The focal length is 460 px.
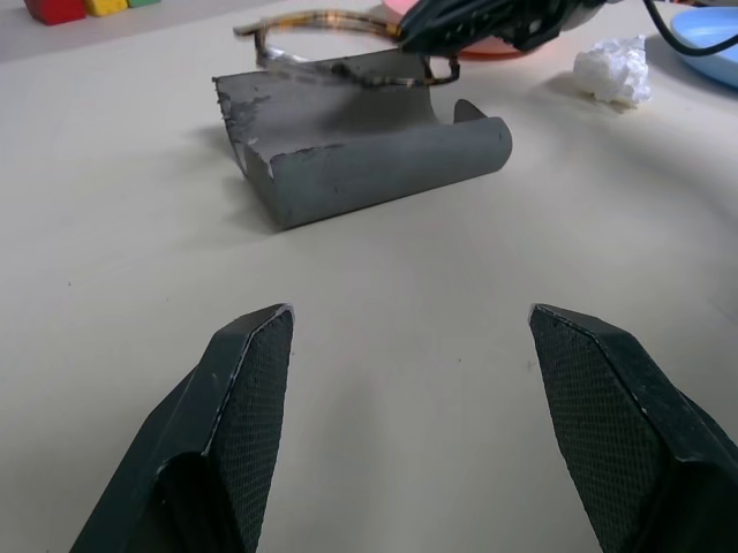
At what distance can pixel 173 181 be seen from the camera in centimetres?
27.7

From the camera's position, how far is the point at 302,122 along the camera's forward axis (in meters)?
0.307

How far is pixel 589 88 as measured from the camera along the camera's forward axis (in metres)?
0.375

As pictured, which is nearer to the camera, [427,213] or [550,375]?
[550,375]

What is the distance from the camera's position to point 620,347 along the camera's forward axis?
0.073 meters

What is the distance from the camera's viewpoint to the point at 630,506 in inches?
2.56

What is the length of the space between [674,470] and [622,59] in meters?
0.395

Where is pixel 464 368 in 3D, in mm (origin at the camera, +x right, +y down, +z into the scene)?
(39, 37, 187)

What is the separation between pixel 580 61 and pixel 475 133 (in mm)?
171

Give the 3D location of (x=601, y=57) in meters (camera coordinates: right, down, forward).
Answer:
(0.186, -0.178, 0.361)

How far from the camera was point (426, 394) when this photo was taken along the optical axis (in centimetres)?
17.9

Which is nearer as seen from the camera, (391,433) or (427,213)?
(391,433)

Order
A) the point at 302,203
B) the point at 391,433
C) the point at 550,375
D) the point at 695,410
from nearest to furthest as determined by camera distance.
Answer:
the point at 695,410
the point at 550,375
the point at 391,433
the point at 302,203

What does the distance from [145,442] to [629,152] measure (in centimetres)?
34.8

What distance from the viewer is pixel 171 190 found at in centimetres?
27.1

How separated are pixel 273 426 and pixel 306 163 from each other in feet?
0.575

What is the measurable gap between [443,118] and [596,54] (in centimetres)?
14.2

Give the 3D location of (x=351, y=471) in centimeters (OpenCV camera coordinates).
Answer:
(-0.6, 6.6, 15.5)

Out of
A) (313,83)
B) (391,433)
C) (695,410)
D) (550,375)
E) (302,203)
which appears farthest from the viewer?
(313,83)

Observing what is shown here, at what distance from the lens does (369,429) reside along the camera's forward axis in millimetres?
169

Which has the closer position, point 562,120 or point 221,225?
point 221,225

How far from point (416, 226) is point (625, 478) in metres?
0.195

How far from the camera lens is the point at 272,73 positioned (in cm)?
29.1
